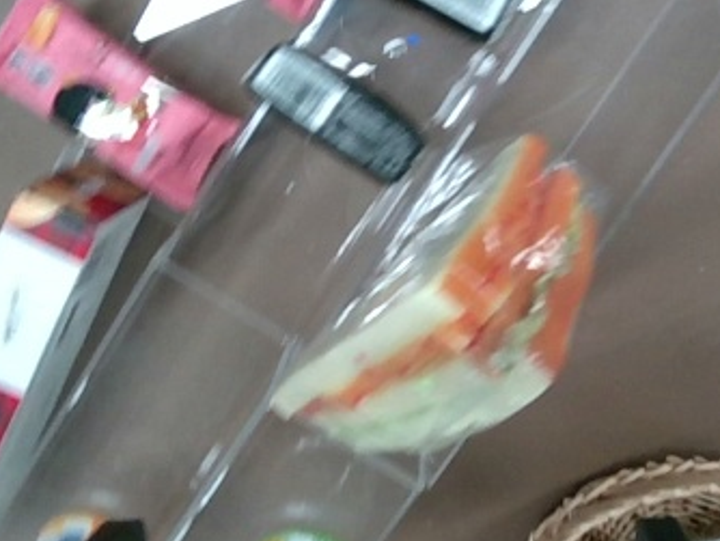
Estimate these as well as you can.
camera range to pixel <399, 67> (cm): 46.2
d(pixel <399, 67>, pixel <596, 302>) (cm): 18.1
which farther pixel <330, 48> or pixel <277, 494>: pixel <277, 494>
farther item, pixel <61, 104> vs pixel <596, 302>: pixel <596, 302>
